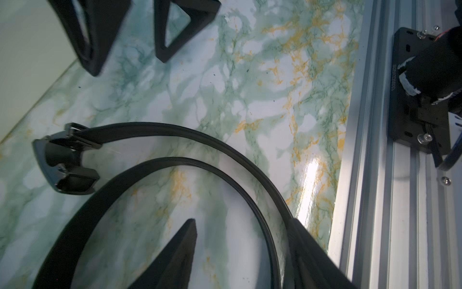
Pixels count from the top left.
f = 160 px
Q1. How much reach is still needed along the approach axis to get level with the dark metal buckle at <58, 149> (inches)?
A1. 3.3in

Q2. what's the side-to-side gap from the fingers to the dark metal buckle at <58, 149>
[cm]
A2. left: 18.8cm

